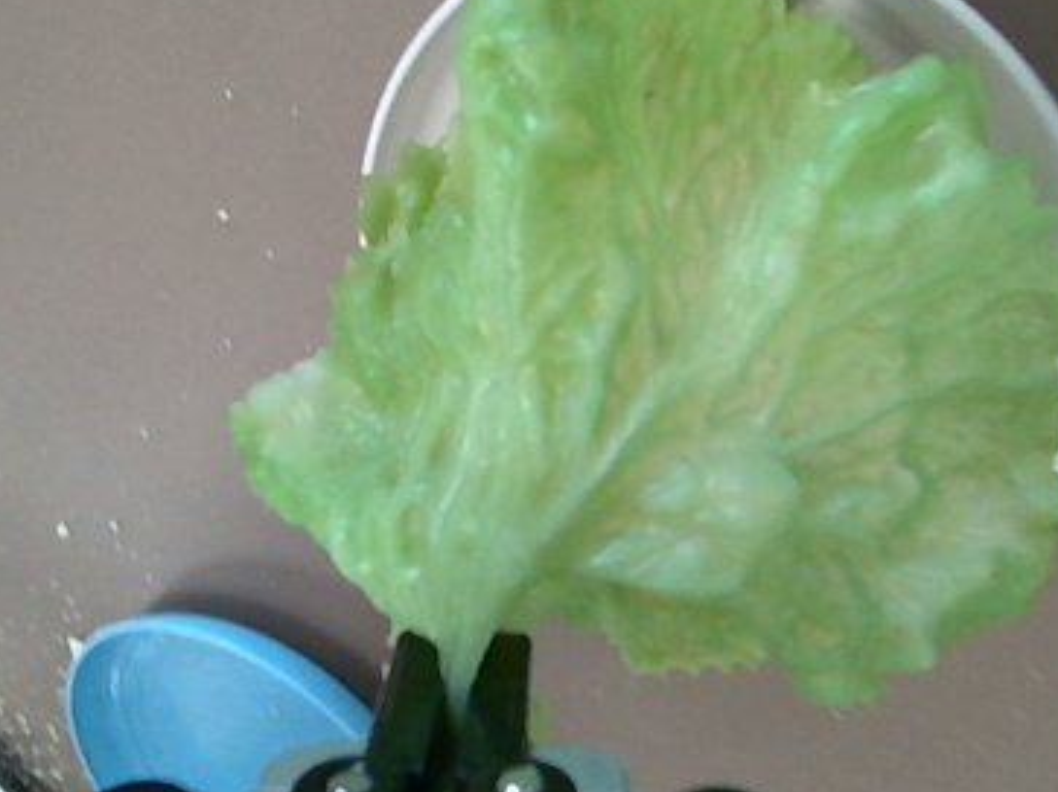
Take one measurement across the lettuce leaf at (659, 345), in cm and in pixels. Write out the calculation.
True size ≈ 10.2 cm
Endpoints: (369, 182), (1047, 563)
Size in the image = √((1047 − 369)² + (563 − 182)²) = 778 px
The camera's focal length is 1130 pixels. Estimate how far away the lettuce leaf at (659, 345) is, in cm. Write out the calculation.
Depth = focal length × true size / size in the image = 1130 × 10.2 / 778 = 14.8 cm
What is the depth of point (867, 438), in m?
0.142
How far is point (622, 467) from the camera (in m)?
0.140
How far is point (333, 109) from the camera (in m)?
0.346
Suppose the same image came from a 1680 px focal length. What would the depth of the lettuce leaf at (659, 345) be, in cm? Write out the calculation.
Depth = focal length × true size / size in the image = 1680 × 10.2 / 778 = 22.0 cm
